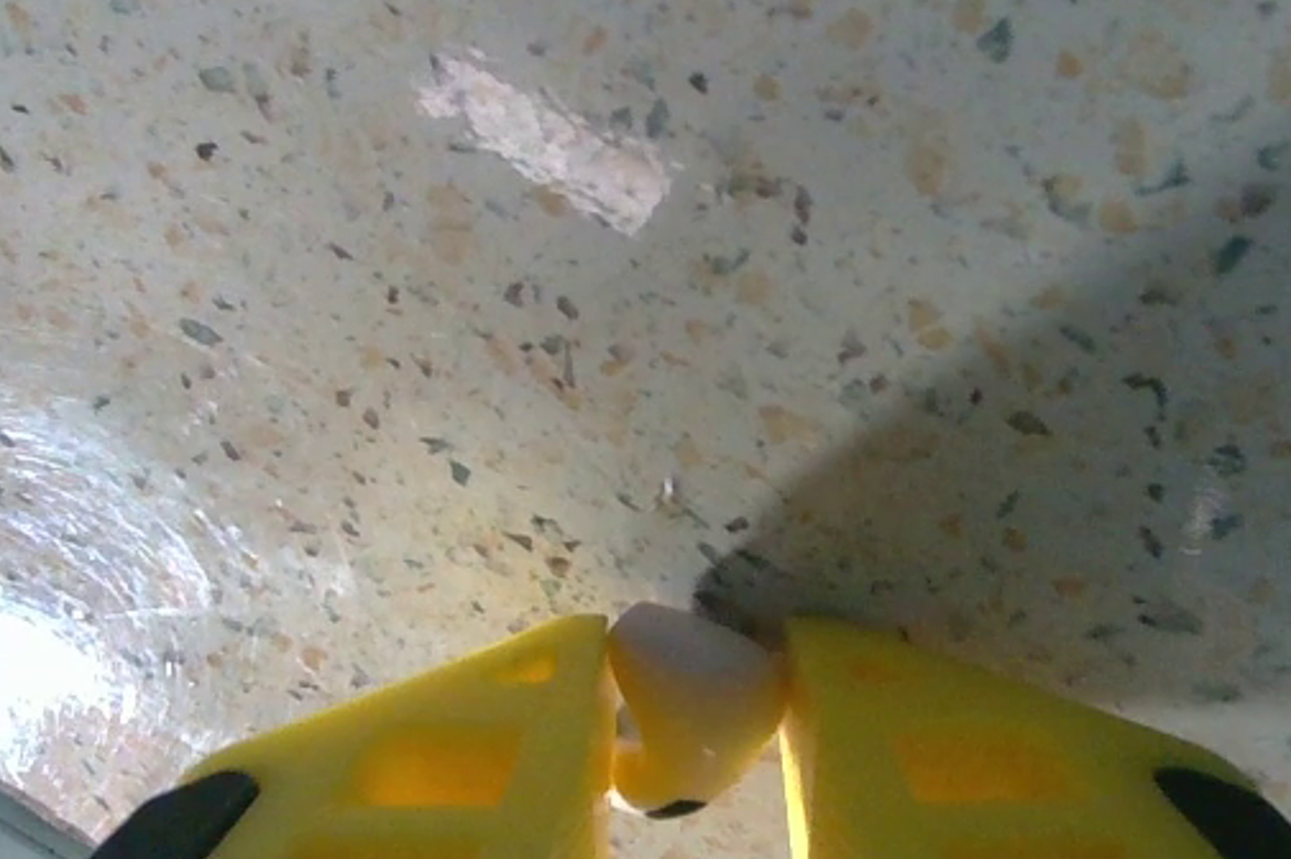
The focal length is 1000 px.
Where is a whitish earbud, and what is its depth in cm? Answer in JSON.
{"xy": [686, 694], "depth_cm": 8.3}
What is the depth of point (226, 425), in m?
0.10
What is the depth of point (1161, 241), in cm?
6.6
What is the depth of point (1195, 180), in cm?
6.4
